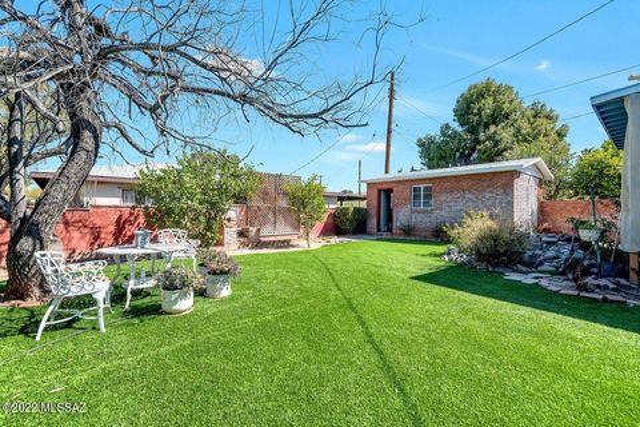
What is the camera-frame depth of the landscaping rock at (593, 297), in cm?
497.7
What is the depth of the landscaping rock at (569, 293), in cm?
522.7
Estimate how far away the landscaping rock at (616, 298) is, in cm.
483.6
